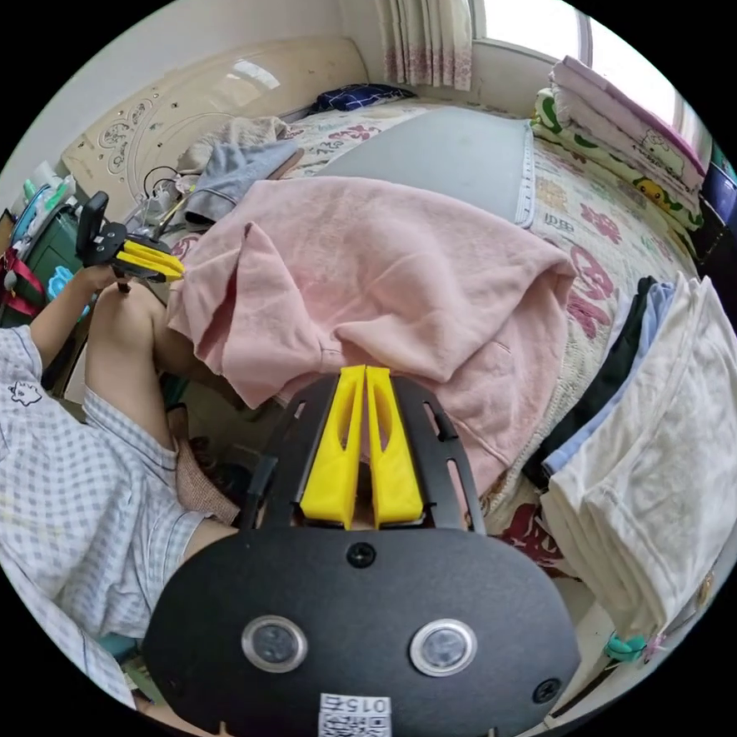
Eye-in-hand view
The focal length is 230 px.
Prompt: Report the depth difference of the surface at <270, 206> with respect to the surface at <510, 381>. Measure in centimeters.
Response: 13.9 centimeters

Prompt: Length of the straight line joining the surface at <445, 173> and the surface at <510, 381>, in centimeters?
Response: 55.5 centimeters

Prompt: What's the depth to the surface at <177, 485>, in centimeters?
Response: 45.3 centimeters

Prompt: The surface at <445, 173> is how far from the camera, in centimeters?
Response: 47.0 centimeters

